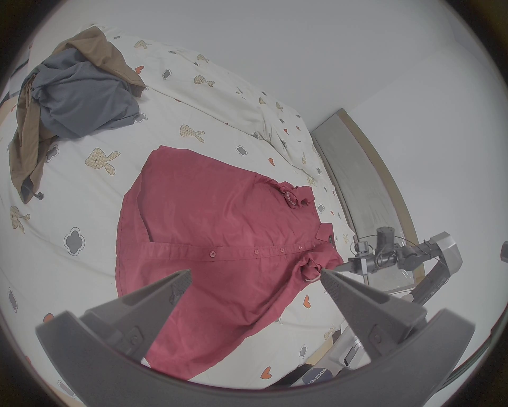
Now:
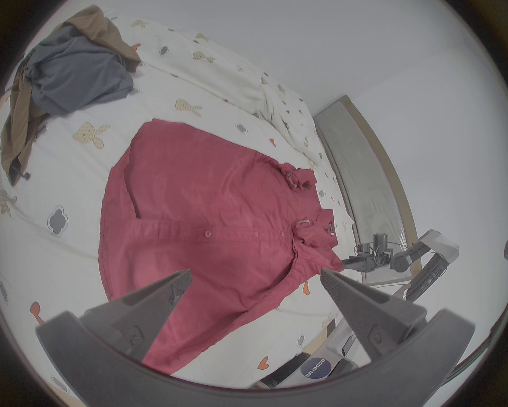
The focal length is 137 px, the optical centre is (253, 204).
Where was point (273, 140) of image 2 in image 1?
[272, 159]
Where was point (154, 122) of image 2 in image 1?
[162, 150]
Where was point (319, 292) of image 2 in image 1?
[320, 305]
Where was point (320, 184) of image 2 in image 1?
[319, 198]
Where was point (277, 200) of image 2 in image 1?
[276, 218]
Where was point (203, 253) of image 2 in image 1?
[209, 271]
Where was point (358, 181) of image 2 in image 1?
[357, 192]
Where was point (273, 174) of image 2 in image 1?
[273, 194]
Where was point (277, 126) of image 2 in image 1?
[275, 146]
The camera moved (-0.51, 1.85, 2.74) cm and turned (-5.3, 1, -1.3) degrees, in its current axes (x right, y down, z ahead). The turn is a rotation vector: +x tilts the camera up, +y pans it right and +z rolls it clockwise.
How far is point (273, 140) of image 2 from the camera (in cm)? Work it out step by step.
Match in image 1: (272, 159)
Lens distortion: small
With the camera's turn undone = (272, 159) rotated by (5.3, -1, 1.3) degrees = (271, 145)
Disparity in y = 145 - 140 = 5 px, too small to triangulate
Depth ≈ 51.9 cm
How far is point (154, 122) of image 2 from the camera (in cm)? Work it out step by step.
Match in image 1: (162, 150)
Lens distortion: too large to triangulate
Depth ≈ 22.2 cm
